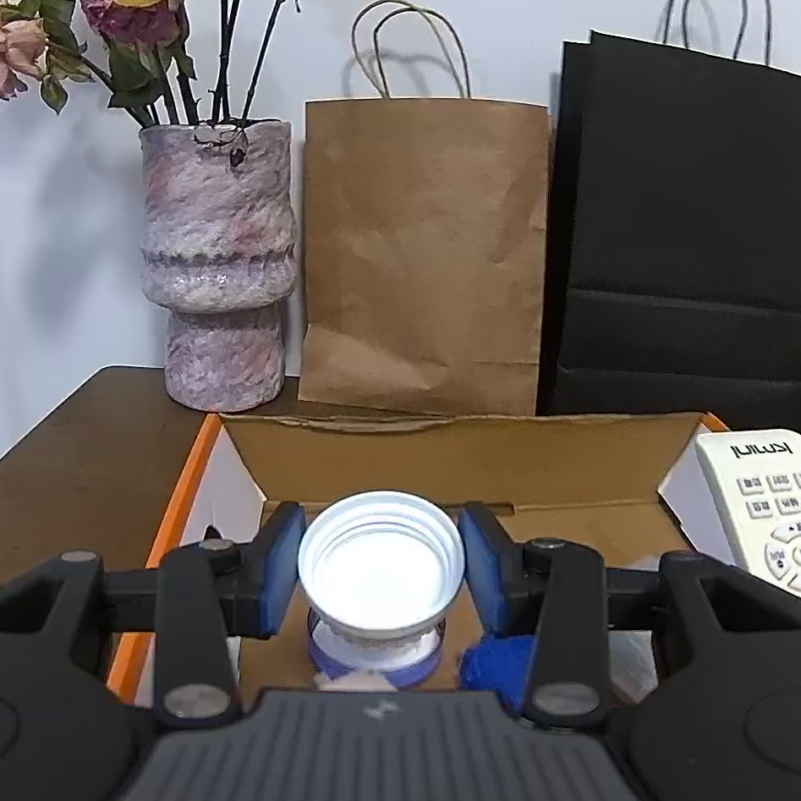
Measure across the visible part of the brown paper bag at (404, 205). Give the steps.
Physical span ≈ 20.7 cm
Edge pixels: (304, 202), (544, 211)
Apparent span = sqrt((544 - 304)^2 + (211 - 202)^2) = 240 px
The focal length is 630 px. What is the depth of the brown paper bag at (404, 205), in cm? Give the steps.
Depth = focal length * physical span / apparent span = 630 * 20.7 / 240 = 54.3 cm
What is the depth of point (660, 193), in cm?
44.4
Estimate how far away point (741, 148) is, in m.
0.424
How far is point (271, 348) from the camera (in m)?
0.548
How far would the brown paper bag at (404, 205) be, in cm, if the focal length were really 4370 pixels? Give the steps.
Depth = focal length * physical span / apparent span = 4370 * 20.7 / 240 = 376.9 cm
